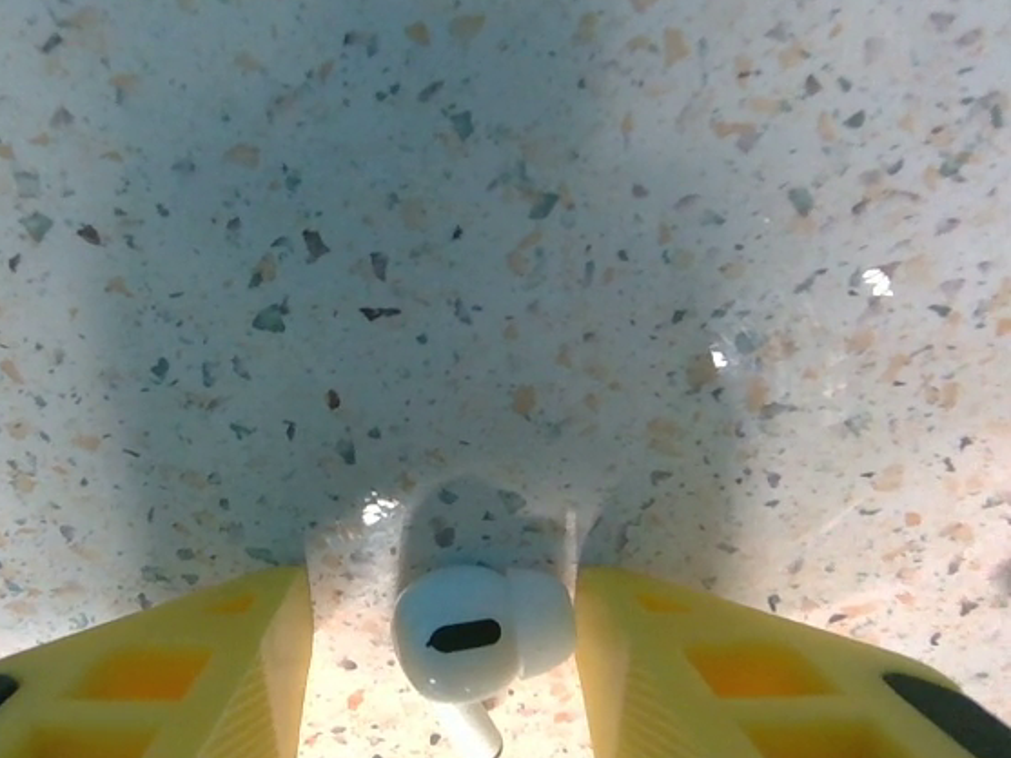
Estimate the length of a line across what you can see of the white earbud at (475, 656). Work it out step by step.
Real size ≈ 2.1 cm
Endpoints: (421, 694), (567, 593)
Apparent size = √((567 − 421)² + (694 − 593)²) = 178 px
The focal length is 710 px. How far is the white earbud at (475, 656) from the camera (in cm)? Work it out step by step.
Distance = focal length × real size ÷ apparent size = 710 × 2.1 ÷ 178 = 8.4 cm
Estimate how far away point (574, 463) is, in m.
0.084
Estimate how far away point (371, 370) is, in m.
0.081
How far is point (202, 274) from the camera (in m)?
0.077
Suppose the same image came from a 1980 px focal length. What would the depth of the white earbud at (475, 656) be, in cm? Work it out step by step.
Distance = focal length × real size ÷ apparent size = 1980 × 2.1 ÷ 178 = 23.4 cm
